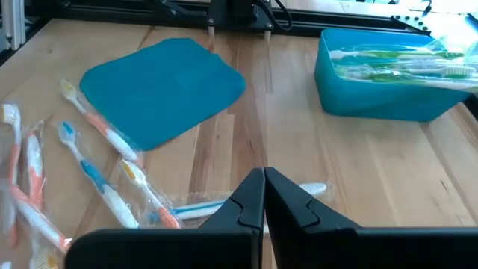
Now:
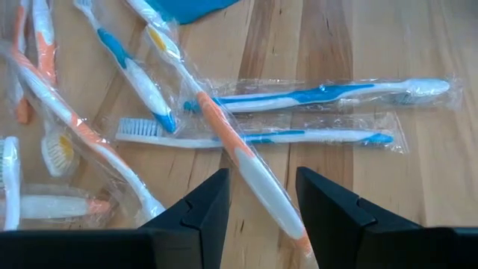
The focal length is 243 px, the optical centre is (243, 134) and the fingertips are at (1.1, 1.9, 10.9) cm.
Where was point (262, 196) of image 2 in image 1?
out of view
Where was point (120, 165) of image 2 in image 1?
out of view
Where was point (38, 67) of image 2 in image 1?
[30, 197]
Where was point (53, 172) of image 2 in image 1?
out of view
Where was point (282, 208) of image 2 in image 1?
out of view
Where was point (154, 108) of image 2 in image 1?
[126, 224]
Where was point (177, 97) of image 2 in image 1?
[143, 211]
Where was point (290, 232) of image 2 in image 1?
out of view
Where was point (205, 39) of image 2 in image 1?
[163, 161]
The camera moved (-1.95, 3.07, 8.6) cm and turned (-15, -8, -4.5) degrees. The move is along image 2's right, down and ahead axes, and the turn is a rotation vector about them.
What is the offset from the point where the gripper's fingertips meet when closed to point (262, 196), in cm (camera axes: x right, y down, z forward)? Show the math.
Match in image 1: out of view, so can't triangulate
Depth ≈ 14.3 cm
Right of the camera = (x - centre x) * depth / focal length = (262 - 243) * 14.3 / 243 = 1.1 cm
Down from the camera = (y - centre y) * depth / focal length = (196 - 134) * 14.3 / 243 = 3.6 cm
Offset = (right, down, depth) - fingertips = (1.1, 3.6, 14.3) - (1.1, 1.9, 10.9) = (0.0, 1.7, 3.4) cm
Between the fingers? no
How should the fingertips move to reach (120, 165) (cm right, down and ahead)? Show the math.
Match in image 1: out of view, so can't triangulate
Depth ≈ 14.9 cm
Right of the camera = (x - centre x) * depth / focal length = (120 - 243) * 14.9 / 243 = -7.5 cm
Down from the camera = (y - centre y) * depth / focal length = (165 - 134) * 14.9 / 243 = 1.9 cm
Offset = (right, down, depth) - fingertips = (-7.5, 1.9, 14.9) - (1.1, 1.9, 10.9) = (-8.6, 0.0, 4.0) cm
Between the fingers? no
